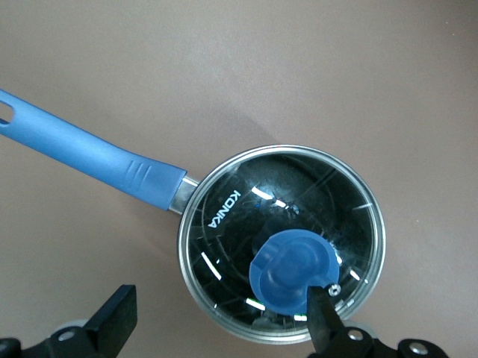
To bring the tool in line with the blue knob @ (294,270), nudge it right.
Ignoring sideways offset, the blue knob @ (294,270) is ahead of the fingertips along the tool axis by 3.7cm.
